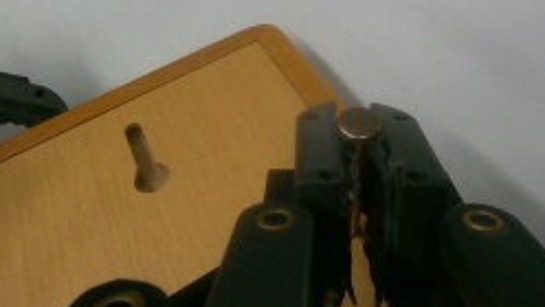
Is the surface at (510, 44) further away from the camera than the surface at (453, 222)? Yes.
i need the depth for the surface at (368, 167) I'd estimate 9.0 centimetres.
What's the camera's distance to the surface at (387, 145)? 8.6 centimetres or so.
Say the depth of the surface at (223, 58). That's 16.4 centimetres.
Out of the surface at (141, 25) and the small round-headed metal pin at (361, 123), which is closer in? Going with the small round-headed metal pin at (361, 123).
